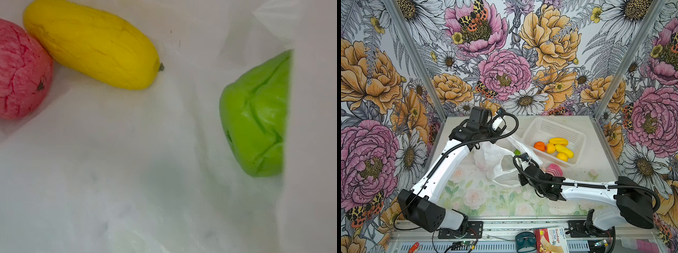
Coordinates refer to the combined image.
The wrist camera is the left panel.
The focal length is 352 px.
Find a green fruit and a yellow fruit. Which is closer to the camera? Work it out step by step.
Green fruit: pixel (258, 114), depth ≈ 23.1 cm
Yellow fruit: pixel (93, 43), depth ≈ 27.2 cm
Depths: 23.1 < 27.2
Answer: green fruit
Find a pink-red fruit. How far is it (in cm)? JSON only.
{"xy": [0, 67], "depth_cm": 24.2}
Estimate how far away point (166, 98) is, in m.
0.282
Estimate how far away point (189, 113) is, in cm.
27.4
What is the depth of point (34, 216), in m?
0.241
